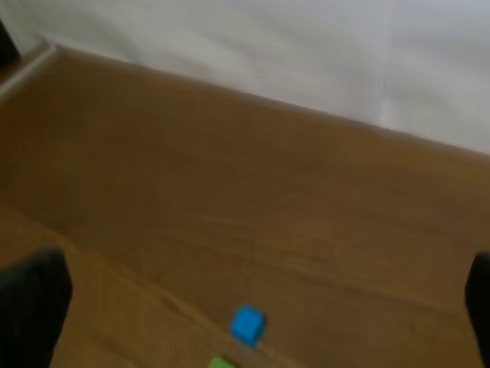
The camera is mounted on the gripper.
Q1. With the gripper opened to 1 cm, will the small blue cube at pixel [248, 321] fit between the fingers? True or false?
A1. false

